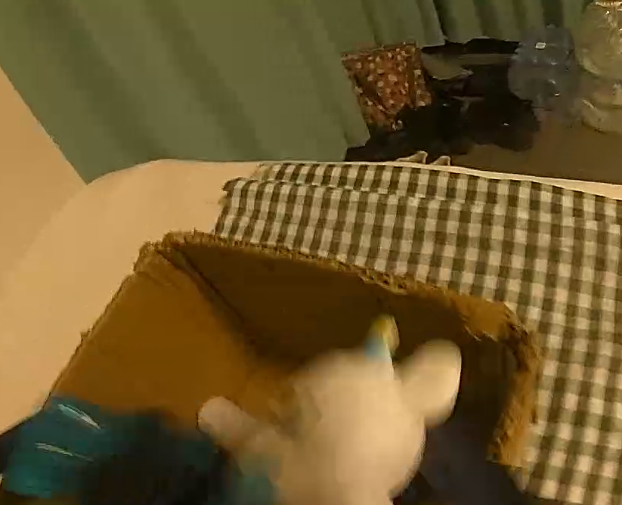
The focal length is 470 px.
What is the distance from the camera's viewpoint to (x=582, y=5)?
137.6 centimetres

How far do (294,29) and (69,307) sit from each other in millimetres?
969

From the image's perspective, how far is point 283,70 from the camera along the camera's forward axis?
111.0cm

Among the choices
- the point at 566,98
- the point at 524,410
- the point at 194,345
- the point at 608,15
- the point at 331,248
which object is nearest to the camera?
the point at 524,410

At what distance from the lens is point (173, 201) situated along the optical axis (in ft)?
1.600

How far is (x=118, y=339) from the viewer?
205 millimetres

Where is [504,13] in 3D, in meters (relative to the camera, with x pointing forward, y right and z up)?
(1.589, 0.771, 0.980)

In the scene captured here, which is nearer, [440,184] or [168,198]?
[440,184]

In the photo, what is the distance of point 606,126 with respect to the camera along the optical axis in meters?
1.143

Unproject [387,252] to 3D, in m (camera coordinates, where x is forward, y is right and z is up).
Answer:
(0.364, 0.060, 0.001)

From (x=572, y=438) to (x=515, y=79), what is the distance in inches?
52.18

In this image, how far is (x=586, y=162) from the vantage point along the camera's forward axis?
113.0 centimetres

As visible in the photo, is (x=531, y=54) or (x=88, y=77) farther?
(x=531, y=54)

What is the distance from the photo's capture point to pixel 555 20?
148.5 centimetres

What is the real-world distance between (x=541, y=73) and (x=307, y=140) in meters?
0.747

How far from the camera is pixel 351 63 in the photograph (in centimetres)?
144.5

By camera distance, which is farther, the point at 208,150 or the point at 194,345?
the point at 208,150

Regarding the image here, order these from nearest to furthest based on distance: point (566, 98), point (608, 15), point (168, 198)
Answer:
1. point (168, 198)
2. point (608, 15)
3. point (566, 98)

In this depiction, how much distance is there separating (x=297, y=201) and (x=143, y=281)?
232 millimetres

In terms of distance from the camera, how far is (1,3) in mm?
566

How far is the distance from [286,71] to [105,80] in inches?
19.68

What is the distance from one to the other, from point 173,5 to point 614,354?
91.2 centimetres

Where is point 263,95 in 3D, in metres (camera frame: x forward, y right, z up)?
(1.068, -0.113, 0.377)
